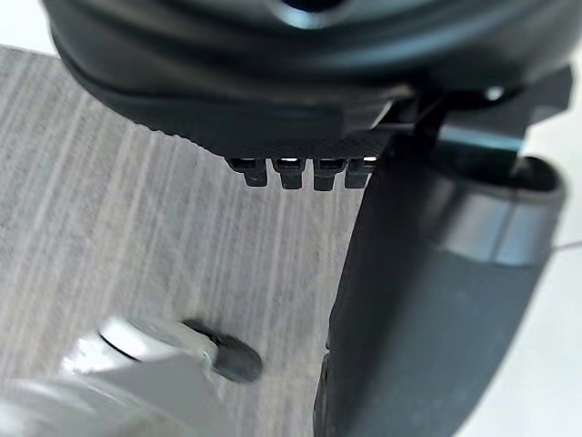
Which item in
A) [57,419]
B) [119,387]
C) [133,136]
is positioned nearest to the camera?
[57,419]

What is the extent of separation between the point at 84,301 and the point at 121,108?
0.622 meters

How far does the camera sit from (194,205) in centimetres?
61.0

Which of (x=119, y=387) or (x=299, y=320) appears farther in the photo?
(x=299, y=320)

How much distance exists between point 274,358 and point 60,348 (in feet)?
1.297

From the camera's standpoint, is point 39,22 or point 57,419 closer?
point 57,419

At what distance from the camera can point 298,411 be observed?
559mm

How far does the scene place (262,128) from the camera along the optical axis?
0.060 metres

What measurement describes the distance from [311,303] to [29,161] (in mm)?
664

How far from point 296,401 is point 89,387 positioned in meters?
0.467

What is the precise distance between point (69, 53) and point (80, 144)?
28.12 inches

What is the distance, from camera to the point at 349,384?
0.061 meters

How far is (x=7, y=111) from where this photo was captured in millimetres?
569

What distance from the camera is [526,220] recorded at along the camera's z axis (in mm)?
41

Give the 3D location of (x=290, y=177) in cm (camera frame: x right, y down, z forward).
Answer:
(-0.7, -2.6, 13.3)

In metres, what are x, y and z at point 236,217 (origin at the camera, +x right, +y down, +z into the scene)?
(-0.155, -0.032, 0.624)

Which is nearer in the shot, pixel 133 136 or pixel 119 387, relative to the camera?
pixel 119 387

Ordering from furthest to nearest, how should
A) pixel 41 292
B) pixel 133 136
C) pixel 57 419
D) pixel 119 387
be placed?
pixel 133 136
pixel 41 292
pixel 119 387
pixel 57 419

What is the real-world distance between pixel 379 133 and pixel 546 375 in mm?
382

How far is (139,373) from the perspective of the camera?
0.772 feet

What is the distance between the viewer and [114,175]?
1.927 ft

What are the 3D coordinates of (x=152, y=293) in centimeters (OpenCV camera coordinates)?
(-30.6, 12.6, 54.8)

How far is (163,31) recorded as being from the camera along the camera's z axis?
0.137ft
